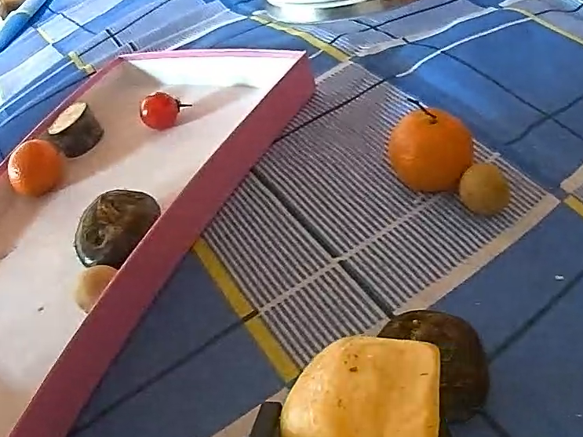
Prompt: A pointer held at the small tan fruit located at x=484, y=187 should indicate the yellow fruit chunk located at x=363, y=426. Which way in the image does it aim horizontally, left or right?
Response: Left

Prompt: Would a block dropped immediately to the image-left of the yellow fruit chunk located at x=363, y=426 crowd the space between the yellow fruit chunk located at x=363, y=426 and the small tan fruit located at x=484, y=187?
Response: No

Prompt: To blur out the orange located at x=429, y=150 for privacy, which half of the image can stay sharp, right or left?
Response: Left

